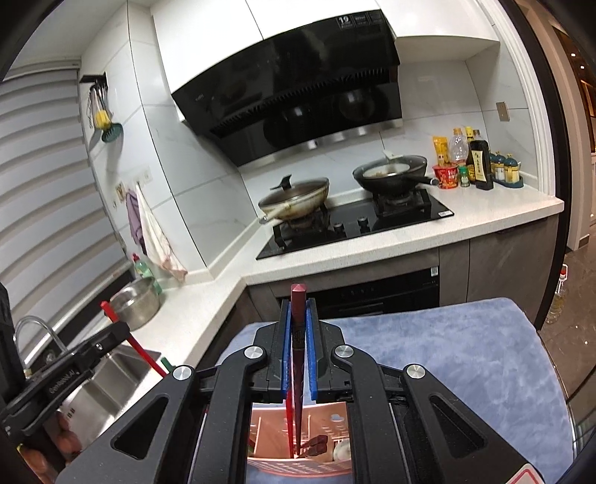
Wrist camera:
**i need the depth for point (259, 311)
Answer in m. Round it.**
0.88

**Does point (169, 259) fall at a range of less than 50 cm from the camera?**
No

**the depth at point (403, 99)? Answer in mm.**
898

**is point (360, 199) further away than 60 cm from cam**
Yes

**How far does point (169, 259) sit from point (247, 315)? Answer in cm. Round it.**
38

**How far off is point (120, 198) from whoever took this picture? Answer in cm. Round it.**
78

